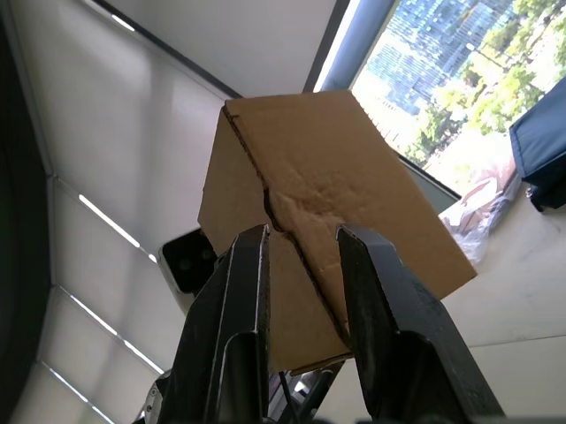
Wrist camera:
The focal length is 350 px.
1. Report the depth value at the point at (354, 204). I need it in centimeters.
about 12.9 centimeters
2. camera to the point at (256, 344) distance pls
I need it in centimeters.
about 6.0 centimeters
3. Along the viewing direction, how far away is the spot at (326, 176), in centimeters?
about 12.9 centimeters
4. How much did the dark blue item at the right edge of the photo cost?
The photo can't show what it cost, so I can't tell.
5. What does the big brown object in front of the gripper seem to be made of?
It seems to be made of cardboard.
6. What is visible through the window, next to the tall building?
Green trees
